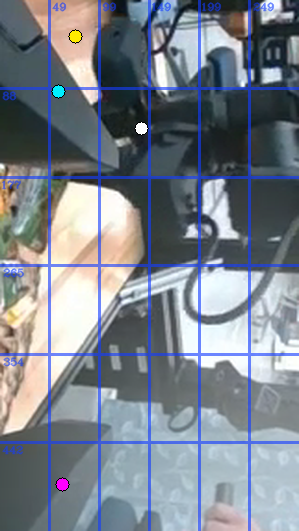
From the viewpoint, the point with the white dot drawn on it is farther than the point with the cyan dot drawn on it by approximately 39.4cm.
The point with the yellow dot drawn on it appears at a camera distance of 62.7cm.
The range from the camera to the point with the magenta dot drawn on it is 8.6cm.
